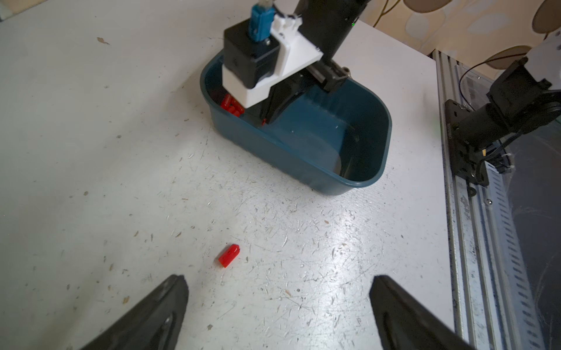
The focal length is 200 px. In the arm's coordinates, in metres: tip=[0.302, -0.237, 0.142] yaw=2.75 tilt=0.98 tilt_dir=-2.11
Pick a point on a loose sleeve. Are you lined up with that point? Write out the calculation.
Loose sleeve: at (228, 255)
Spot straight below the gripper: (253, 284)
Offset right in the image ≈ -0.029 m
Offset up in the image ≈ 0.025 m
Image right, in the arm's axes = (cos(yaw), sin(yaw)) = (cos(2.75), sin(2.75)) = (-0.924, 0.382)
Image up, in the arm's axes = (-sin(yaw), cos(yaw)) = (-0.382, -0.924)
Move = offset right × image right + offset up × image up = -0.029 × (-0.924, 0.382) + 0.025 × (-0.382, -0.924) = (0.017, -0.034) m
New position = tip + move = (0.302, -0.237) + (0.017, -0.034) = (0.319, -0.271) m
Length of the move = √(0.017² + (-0.034)²) = 0.038 m
Lined up (within 0.02 m)? 0.038 ≥ 0.02, so no
